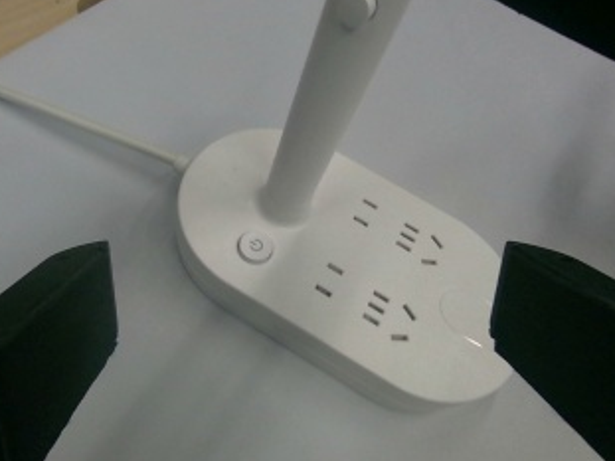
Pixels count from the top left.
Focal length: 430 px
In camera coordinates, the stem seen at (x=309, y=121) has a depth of 5.9 inches.
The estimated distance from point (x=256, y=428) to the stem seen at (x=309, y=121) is 5.2 inches.
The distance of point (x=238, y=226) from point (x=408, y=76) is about 8.3 inches.
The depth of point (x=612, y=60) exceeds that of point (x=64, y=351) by 13.8 inches.
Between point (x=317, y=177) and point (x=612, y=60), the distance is 15.2 inches.
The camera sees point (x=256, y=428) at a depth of 7.3 inches.
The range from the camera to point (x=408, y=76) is 13.2 inches.
